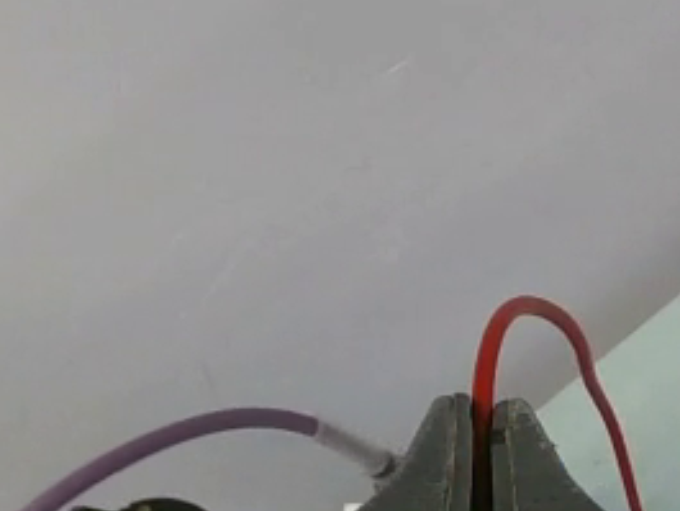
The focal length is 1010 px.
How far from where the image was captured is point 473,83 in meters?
0.83

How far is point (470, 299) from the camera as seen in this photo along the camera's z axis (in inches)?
35.73

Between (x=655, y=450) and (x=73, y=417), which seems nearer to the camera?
(x=655, y=450)

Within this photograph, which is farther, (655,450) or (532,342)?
(532,342)

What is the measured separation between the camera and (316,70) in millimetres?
798

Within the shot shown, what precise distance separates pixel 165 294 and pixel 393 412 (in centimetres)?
24.0

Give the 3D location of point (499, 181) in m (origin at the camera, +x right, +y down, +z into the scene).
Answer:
(0.139, -0.064, 0.868)

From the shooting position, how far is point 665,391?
2.728 ft

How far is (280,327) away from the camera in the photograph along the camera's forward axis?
878mm

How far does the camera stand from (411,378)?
92.6 cm

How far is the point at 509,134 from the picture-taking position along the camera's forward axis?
852 millimetres

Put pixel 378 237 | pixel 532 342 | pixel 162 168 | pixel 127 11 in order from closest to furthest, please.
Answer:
pixel 127 11 → pixel 162 168 → pixel 378 237 → pixel 532 342

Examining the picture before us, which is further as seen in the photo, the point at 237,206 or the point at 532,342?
the point at 532,342

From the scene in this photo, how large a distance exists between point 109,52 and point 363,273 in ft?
0.88

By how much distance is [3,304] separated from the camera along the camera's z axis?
2.691ft

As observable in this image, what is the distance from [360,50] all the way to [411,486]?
2.353 feet

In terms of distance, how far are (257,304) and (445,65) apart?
0.828 ft

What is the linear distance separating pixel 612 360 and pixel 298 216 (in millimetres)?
317

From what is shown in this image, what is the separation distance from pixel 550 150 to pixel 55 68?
1.312ft

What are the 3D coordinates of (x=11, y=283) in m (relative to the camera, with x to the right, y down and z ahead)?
(-0.248, 0.023, 0.814)

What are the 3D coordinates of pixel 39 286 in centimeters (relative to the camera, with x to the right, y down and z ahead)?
(-22.9, 2.5, 82.0)

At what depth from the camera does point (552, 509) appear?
9.5 centimetres

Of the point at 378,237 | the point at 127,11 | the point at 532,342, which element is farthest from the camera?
the point at 532,342
